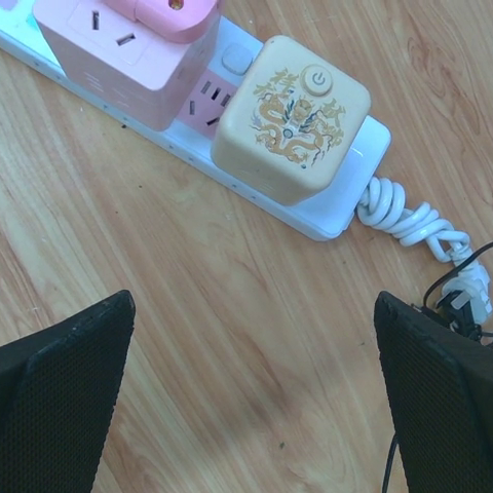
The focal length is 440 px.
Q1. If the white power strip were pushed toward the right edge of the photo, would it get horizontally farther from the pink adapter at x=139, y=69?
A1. Yes.

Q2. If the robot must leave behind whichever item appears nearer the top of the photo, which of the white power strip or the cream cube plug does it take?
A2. The white power strip.

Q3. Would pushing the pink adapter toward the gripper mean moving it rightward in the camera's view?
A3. Yes.

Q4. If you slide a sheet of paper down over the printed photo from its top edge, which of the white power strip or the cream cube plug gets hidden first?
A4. The cream cube plug.

